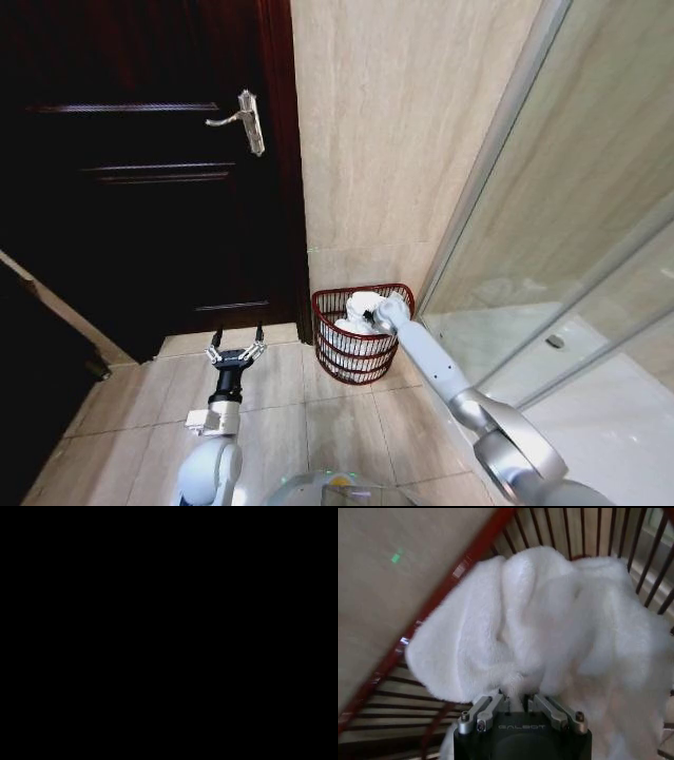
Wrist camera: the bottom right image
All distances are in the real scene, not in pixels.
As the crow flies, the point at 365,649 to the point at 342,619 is 40mm.
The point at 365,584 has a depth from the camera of 186mm.
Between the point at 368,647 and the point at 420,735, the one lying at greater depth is the point at 420,735.
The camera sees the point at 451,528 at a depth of 198mm.
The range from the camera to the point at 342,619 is 194mm.
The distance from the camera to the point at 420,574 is 208mm.
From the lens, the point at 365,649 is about 223mm away.
